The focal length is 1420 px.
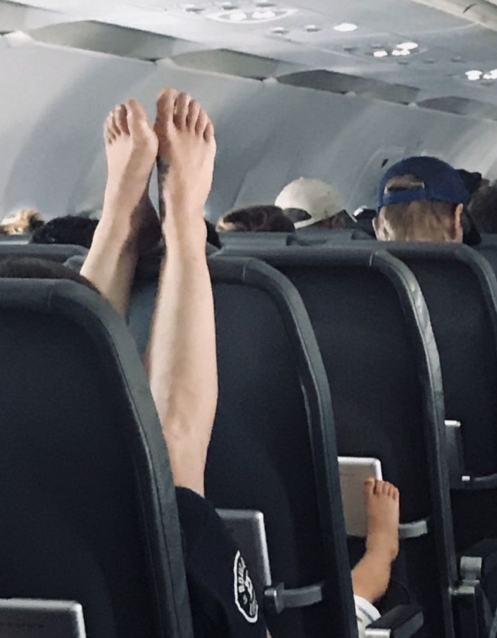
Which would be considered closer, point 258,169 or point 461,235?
point 461,235

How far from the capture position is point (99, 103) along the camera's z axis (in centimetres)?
1207

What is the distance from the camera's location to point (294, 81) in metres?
14.5

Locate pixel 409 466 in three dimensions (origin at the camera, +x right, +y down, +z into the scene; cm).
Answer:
(36, 33, 318)

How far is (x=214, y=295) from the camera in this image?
2.65 m

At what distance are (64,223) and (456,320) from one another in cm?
107

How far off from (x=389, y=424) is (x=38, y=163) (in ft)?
29.3

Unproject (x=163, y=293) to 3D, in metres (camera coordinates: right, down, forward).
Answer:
(-0.15, -0.04, 2.46)

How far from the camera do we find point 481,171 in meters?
24.6

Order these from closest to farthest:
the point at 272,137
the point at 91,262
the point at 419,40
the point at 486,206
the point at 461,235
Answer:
1. the point at 91,262
2. the point at 461,235
3. the point at 486,206
4. the point at 419,40
5. the point at 272,137

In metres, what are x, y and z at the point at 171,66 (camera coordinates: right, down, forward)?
(-0.65, -2.14, 12.13)

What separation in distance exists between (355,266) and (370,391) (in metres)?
0.29

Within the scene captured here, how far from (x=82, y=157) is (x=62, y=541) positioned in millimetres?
10577

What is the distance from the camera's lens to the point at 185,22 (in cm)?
967

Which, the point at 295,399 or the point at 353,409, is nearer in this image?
the point at 295,399

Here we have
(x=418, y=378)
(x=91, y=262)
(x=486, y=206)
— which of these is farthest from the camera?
(x=486, y=206)

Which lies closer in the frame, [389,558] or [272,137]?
[389,558]

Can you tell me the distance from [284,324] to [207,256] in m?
0.20

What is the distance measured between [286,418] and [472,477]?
3.80ft

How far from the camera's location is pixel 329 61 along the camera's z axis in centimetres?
1240

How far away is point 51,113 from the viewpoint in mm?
11414

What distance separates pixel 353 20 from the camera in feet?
31.2

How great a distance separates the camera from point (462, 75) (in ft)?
45.3
